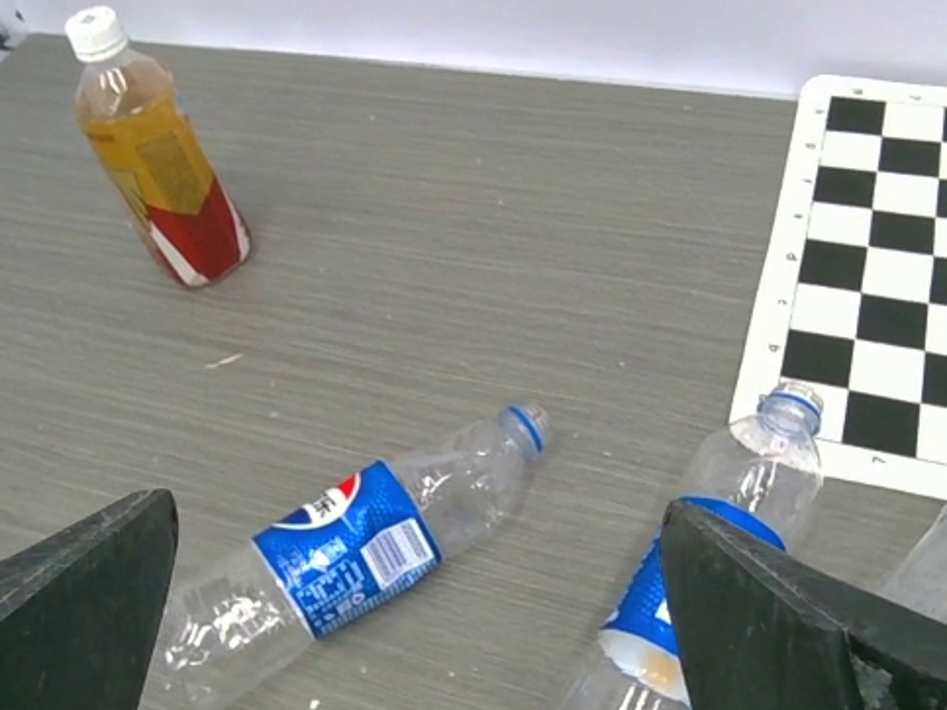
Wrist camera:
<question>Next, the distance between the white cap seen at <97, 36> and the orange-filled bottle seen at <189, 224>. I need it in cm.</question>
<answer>Looks like 12.5 centimetres.</answer>
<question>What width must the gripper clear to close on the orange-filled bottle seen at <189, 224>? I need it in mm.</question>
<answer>Roughly 59 millimetres.</answer>
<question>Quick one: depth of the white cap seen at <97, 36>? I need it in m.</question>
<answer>0.472 metres from the camera.</answer>
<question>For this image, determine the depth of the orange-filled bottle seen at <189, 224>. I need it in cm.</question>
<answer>I'd estimate 55.8 centimetres.</answer>
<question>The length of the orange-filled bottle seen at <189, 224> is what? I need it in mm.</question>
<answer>around 183 millimetres</answer>
